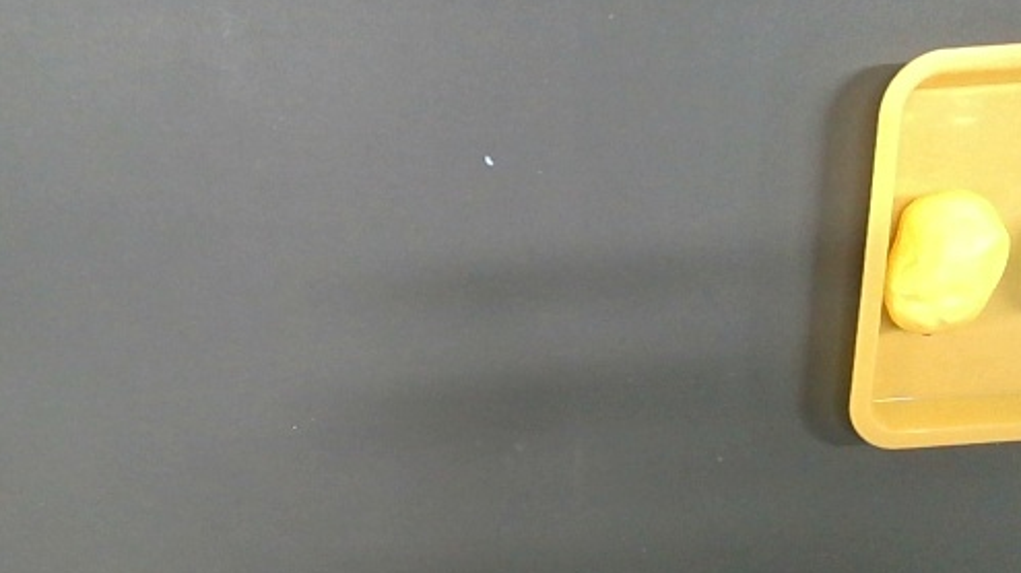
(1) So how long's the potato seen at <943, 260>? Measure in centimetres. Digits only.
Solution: 9.3
